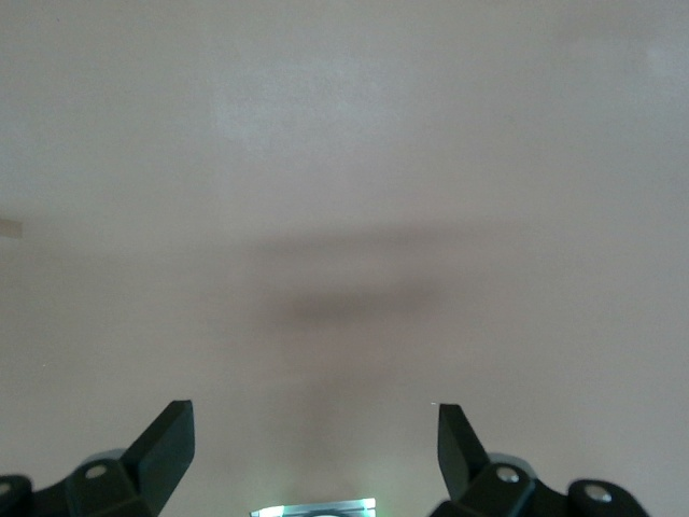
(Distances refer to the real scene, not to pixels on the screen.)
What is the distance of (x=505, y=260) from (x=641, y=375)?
0.295m

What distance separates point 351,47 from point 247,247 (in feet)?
0.927

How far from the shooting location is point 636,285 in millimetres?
596

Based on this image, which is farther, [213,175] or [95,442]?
[95,442]

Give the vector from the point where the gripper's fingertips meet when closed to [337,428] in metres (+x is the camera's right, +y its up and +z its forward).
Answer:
(-0.004, -0.193, 0.462)

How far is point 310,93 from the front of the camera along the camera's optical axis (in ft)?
1.687

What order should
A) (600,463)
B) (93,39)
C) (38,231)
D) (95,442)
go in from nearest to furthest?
(93,39), (38,231), (95,442), (600,463)

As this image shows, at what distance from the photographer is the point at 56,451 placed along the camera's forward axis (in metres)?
0.612

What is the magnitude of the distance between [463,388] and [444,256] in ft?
0.676

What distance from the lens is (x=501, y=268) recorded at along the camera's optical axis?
58.0cm

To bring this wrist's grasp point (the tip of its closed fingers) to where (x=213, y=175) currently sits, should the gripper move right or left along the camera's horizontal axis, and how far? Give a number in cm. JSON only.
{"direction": "left", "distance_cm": 16.0}

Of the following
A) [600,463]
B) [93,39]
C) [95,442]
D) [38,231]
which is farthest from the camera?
[600,463]

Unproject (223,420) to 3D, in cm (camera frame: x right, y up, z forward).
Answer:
(-18.3, -23.7, 61.4)

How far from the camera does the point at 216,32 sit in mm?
493

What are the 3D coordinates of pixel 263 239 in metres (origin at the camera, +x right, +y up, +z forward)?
(-0.111, 0.027, 0.554)

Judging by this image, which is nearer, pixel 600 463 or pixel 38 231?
pixel 38 231

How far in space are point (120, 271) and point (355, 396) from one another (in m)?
0.373

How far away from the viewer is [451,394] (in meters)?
0.622

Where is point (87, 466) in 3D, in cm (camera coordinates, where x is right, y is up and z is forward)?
(-8.1, -6.5, 12.9)

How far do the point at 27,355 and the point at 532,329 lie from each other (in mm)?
717

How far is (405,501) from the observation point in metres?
0.664

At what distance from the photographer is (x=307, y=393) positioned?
2.001ft

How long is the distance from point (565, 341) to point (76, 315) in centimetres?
69.6

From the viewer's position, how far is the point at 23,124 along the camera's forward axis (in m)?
0.506

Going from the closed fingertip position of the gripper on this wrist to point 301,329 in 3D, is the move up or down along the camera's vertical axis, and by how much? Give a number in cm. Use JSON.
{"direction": "down", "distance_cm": 3.7}

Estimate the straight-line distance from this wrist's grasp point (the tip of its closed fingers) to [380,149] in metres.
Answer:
0.425
